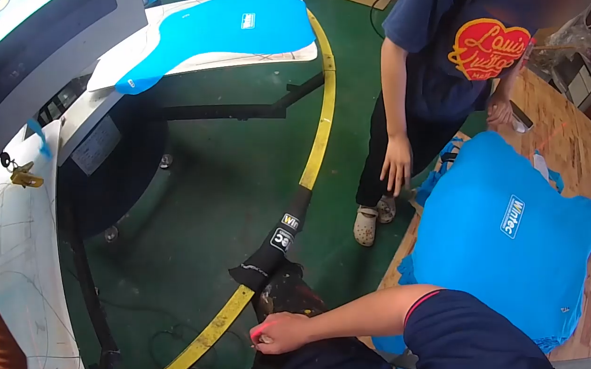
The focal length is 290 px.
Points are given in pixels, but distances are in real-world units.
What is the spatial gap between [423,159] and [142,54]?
1.144 meters

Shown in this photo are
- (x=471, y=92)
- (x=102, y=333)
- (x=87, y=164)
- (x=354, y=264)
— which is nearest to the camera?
(x=471, y=92)

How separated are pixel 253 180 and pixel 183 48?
82.2 centimetres

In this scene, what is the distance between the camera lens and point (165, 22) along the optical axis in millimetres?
1012

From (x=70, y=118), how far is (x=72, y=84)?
897mm

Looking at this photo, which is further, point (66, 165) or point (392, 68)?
point (66, 165)

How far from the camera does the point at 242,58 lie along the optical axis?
2.796 feet

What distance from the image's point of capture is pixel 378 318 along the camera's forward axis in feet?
1.341

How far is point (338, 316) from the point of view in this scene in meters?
0.471

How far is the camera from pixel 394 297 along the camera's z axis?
40.9 cm

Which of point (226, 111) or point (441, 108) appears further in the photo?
point (226, 111)

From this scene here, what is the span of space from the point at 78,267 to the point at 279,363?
90.3 centimetres

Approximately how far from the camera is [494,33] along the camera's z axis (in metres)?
0.475

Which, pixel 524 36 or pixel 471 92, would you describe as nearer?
pixel 524 36

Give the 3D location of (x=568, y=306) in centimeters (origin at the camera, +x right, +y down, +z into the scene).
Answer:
(72.0, 33.5, 44.9)

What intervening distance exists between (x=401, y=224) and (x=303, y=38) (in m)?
1.044

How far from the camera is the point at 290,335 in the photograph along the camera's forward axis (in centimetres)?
51.3

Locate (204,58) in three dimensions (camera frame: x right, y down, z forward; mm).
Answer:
(-297, -400, 829)

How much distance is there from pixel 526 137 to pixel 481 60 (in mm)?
502

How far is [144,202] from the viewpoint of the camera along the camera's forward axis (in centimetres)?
145.9

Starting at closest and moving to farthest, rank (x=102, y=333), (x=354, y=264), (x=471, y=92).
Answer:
1. (x=471, y=92)
2. (x=102, y=333)
3. (x=354, y=264)

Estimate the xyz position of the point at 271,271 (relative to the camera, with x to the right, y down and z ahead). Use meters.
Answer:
(-0.061, 0.217, 0.695)

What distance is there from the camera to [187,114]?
47.98 inches
